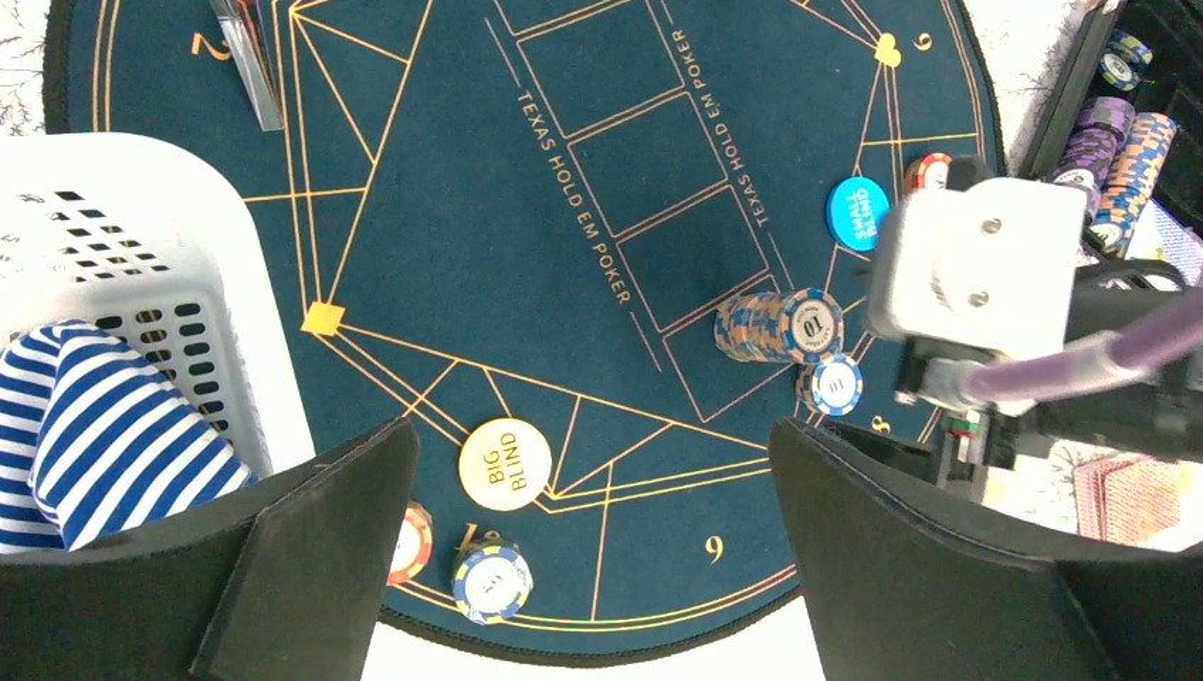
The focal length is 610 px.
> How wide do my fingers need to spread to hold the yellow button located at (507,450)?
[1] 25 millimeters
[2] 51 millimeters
[2]
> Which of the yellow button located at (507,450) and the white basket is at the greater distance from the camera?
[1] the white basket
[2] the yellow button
[2]
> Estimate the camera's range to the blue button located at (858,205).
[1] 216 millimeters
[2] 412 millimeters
[2]
